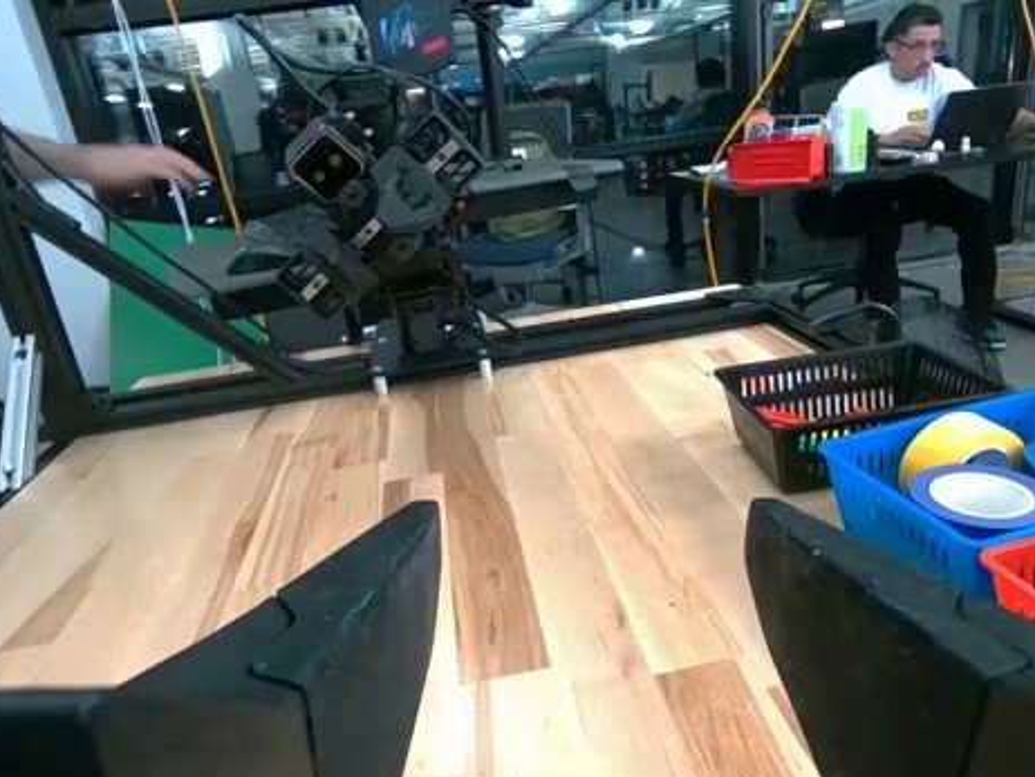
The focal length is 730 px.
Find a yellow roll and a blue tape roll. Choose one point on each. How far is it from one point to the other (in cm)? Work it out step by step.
Yellow roll: pixel (962, 440), depth: about 37.7 cm
Blue tape roll: pixel (986, 500), depth: about 33.5 cm
Offset across the image: about 2.9 cm
Depth offset = 37.7 - 33.5 = 4.2 cm
Straight-line distance = sqrt(offset across the image^2 + depth offset^2) = sqrt(2.9^2 + 4.2^2) = 5.1 cm
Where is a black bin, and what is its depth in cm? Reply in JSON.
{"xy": [863, 388], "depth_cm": 53.2}
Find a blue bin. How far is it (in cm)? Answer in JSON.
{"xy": [883, 516], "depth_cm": 35.5}
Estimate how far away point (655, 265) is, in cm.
356.8
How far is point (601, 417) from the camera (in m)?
0.60
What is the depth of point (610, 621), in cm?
36.6
